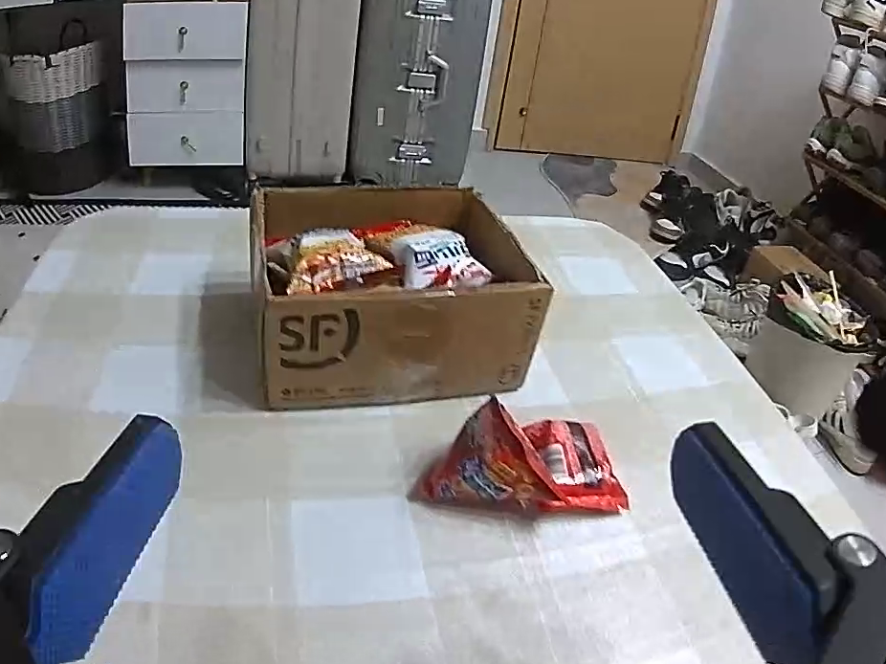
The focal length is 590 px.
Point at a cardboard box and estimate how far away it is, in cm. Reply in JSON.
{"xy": [347, 348], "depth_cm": 51.2}
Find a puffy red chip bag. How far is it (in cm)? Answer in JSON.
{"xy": [497, 465], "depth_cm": 46.8}
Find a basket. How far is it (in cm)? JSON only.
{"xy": [34, 77], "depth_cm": 158.2}
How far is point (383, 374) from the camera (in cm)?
54.3
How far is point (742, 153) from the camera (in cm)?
258.6
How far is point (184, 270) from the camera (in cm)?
70.2
